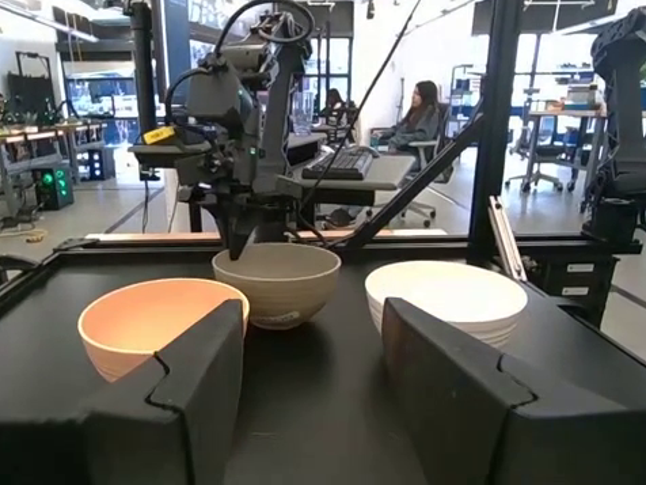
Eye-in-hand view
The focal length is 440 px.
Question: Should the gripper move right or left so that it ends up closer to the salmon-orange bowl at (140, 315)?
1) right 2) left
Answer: 2)

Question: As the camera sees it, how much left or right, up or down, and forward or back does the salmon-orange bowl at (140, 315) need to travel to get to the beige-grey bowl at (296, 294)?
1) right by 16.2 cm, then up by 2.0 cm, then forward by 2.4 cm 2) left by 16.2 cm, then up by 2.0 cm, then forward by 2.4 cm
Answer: 1)

